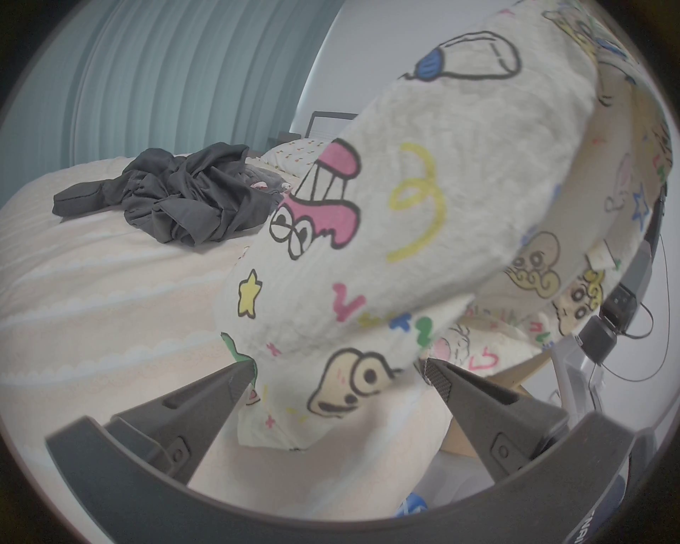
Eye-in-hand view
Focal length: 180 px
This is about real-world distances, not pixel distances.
The spot at (x=369, y=419) lies at a distance from the spot at (x=205, y=244) of about 28.7 cm.
From the lens, the spot at (x=202, y=342) is about 13.0 cm away.
The spot at (x=254, y=394) lies at a distance from the spot at (x=194, y=158) of about 37.0 cm.
The picture puts the spot at (x=369, y=419) at a depth of 12.5 cm.
